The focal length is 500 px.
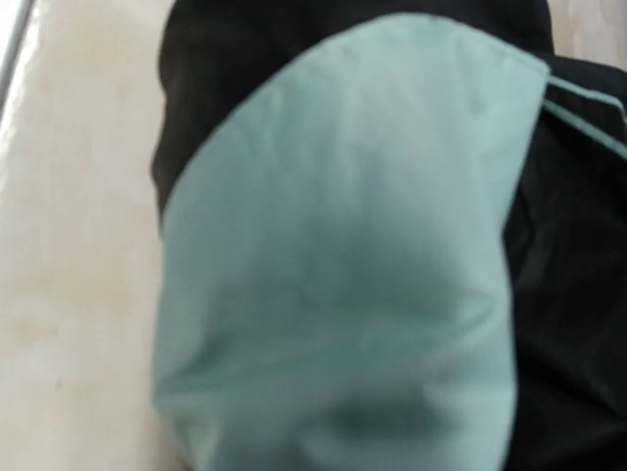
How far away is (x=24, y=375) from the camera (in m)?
0.10

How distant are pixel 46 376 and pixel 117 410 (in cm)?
1.8

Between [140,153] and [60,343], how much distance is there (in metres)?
0.05

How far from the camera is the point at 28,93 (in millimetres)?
107

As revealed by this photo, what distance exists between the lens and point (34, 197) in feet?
0.35

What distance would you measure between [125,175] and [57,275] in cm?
2.8

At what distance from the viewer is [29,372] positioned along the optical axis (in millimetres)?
103

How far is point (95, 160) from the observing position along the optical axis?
0.11 metres

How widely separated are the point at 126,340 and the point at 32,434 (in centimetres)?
3.1

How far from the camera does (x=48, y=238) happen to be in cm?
10.7

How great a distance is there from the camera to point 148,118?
0.387ft

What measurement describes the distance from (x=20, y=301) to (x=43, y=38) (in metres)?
0.06

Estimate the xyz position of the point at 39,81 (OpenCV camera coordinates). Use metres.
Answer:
(-0.064, -0.037, 0.108)

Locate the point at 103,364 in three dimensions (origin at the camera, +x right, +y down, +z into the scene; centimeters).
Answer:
(-4.8, 3.0, 10.9)

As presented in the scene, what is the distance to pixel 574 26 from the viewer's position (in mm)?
189

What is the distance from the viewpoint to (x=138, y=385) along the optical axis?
0.11 metres

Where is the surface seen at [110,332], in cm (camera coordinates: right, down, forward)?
(-4.6, 2.2, 11.1)
